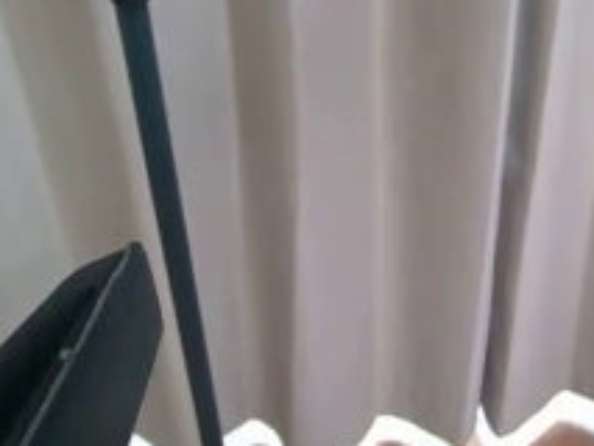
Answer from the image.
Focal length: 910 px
Operator: Point (280, 360) closer than 2.8m to the lens? (Y/N)
Robot: Y
Operator: Which lies at a shorter distance from the camera: point (310, 321) or point (68, 9)?
Robot: point (68, 9)
Operator: Straight-line distance, point (280, 360) to point (230, 369), in m?
Robot: 0.091
Operator: Camera-to-point (305, 137) range, in m?
Robot: 0.937
Operator: From the camera, how far is point (319, 333), in m?
Robot: 1.107
Operator: Please tell me the depth of point (230, 369) as seen from the camera. I need it in m.
Robot: 1.205
Operator: Depth estimate for point (297, 277), please. I need it in m.
Robot: 1.034
Operator: What's the 3D distance point (319, 333) to point (310, 321), in m?
Robot: 0.027
